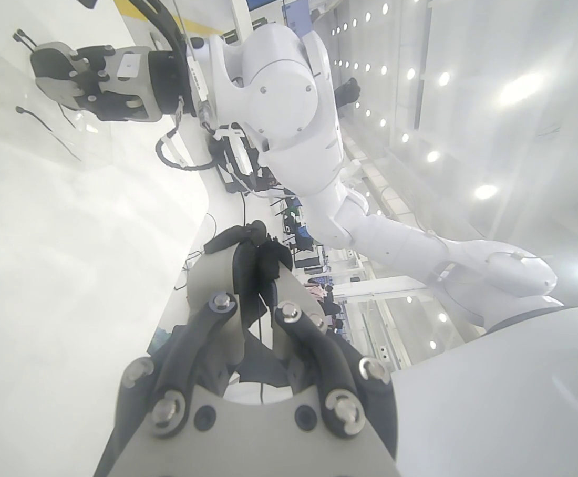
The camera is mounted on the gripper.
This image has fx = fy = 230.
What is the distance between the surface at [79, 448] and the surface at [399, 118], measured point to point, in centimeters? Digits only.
667.1
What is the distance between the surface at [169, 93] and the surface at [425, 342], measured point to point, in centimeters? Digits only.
527.4
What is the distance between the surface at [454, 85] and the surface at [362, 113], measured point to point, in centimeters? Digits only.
218.0
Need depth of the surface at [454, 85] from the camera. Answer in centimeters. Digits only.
443.3
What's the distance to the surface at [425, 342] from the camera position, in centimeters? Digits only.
441.4
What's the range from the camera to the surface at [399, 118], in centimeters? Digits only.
567.2
